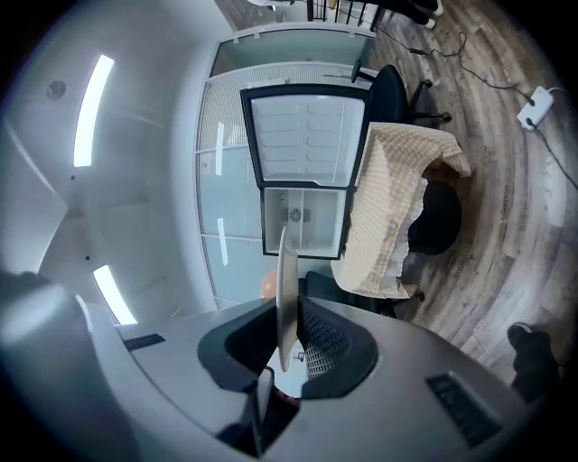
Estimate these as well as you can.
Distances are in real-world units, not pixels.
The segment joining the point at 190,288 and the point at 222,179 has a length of 2.0 m.
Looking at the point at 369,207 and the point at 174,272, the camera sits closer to the point at 369,207.
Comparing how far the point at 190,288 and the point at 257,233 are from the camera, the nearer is the point at 257,233.
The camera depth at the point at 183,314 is 2.2 m.
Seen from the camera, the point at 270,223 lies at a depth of 0.8 m.
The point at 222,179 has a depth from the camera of 1.5 m.
